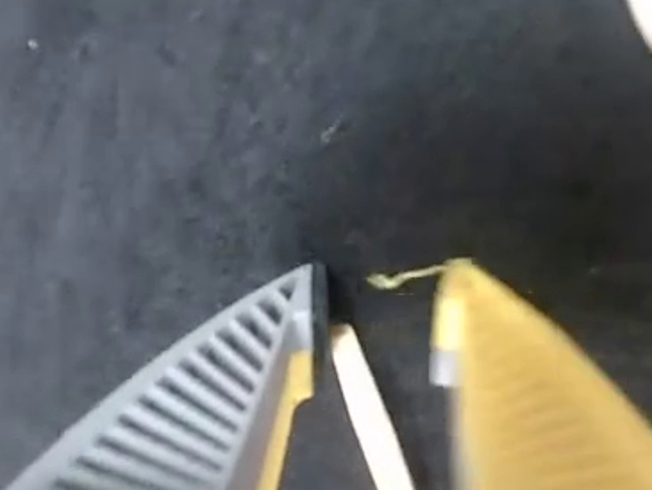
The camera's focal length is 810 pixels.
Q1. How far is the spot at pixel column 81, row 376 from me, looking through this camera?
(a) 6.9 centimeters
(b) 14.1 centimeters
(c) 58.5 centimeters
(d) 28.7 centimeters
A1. b

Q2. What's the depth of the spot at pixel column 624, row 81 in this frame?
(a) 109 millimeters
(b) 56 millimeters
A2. a

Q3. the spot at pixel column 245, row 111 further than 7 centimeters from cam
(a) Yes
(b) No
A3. a

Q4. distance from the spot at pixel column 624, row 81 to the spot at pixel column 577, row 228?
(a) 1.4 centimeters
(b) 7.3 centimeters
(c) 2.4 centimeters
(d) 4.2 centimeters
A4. c

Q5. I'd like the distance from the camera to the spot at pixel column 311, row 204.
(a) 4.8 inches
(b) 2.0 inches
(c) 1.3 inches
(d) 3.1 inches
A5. a

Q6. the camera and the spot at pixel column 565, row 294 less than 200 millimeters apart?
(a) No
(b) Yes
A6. b

